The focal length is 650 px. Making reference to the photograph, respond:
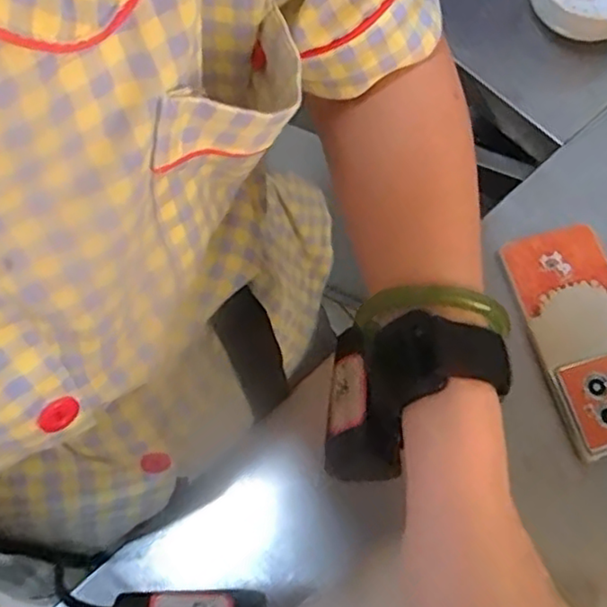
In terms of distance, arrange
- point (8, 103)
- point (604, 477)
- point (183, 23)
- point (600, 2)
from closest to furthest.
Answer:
point (8, 103) < point (183, 23) < point (604, 477) < point (600, 2)

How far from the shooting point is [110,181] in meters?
0.213

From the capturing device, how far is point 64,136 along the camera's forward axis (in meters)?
0.195

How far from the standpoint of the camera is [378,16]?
257mm

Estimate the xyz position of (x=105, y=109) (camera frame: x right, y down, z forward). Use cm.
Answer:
(-6.0, -6.0, 20.1)

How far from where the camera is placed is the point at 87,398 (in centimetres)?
26.6

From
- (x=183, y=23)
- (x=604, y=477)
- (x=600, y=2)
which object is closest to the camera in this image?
(x=183, y=23)

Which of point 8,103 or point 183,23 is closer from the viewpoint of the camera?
point 8,103

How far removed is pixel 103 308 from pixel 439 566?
0.153 metres

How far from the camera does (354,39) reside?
0.856 feet

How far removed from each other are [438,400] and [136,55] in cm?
16.8

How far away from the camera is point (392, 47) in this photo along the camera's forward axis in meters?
0.268

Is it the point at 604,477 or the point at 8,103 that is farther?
the point at 604,477

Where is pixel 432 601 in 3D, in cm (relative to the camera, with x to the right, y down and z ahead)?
(4.7, 10.7, 24.2)

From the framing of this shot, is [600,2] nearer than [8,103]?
No

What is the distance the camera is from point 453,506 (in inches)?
9.77

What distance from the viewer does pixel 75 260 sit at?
0.219m

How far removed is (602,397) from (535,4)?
0.332 m

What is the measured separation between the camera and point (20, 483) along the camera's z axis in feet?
1.108

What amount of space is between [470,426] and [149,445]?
6.88 inches

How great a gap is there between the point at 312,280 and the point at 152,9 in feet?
1.008

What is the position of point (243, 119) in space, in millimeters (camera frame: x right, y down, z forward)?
(-21, -65, 227)

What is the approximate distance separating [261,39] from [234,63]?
0.016 metres
